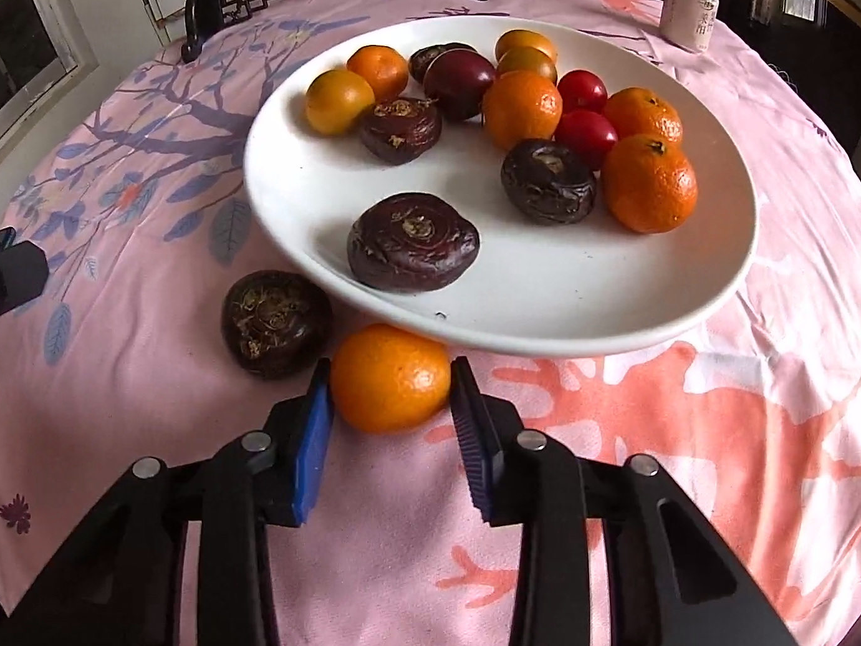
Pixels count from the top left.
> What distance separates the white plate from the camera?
Approximately 132 millimetres.
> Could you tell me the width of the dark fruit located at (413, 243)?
Approximately 44 millimetres.
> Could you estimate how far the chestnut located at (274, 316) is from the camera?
Approximately 126 millimetres.
